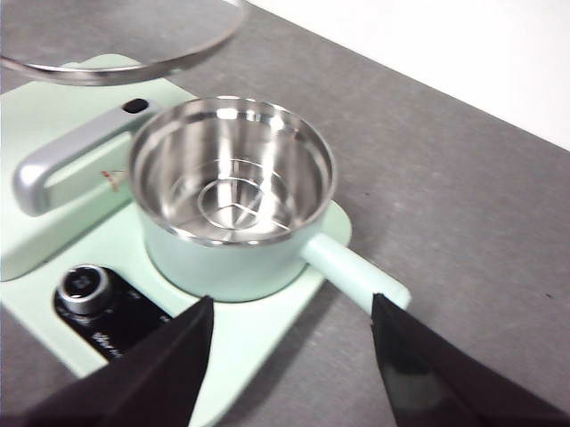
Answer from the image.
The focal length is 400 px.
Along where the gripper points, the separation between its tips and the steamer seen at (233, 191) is 0.22 meters.
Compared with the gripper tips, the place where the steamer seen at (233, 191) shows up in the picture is higher.
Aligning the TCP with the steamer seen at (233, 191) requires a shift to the left.
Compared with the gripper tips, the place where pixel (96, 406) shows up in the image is lower.
